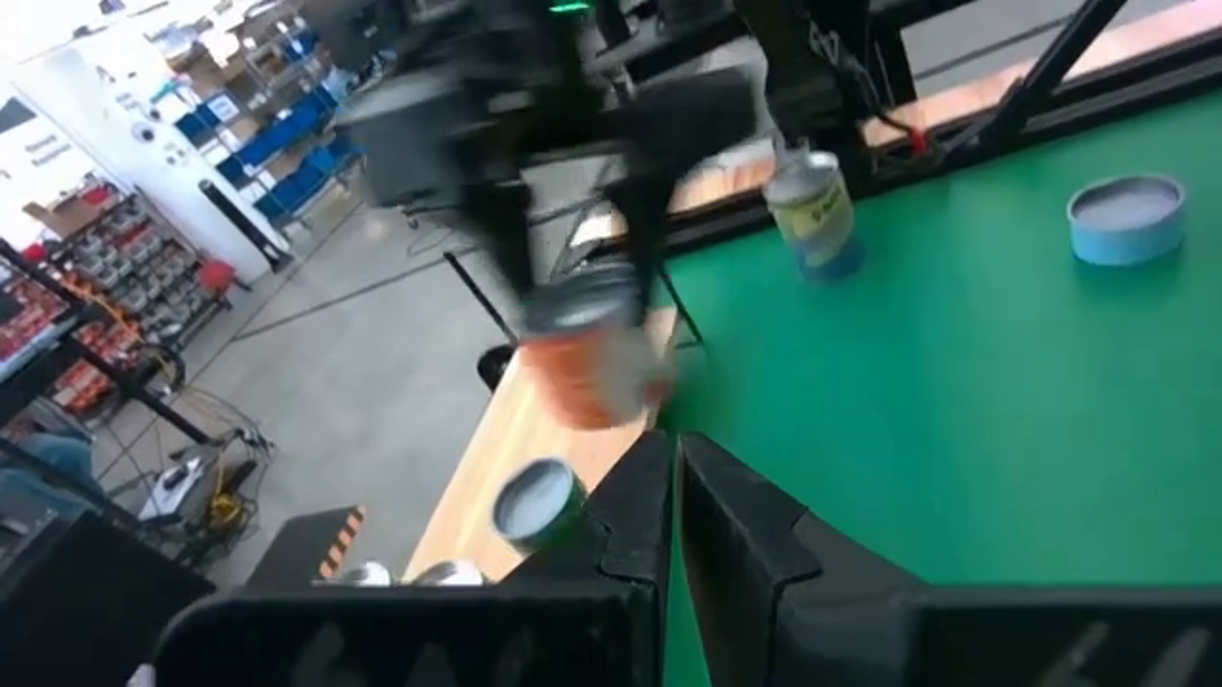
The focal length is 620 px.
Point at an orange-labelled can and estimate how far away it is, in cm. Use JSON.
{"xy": [592, 359], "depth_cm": 28.0}
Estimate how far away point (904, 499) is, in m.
0.385
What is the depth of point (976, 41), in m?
2.626
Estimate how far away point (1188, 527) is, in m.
0.302
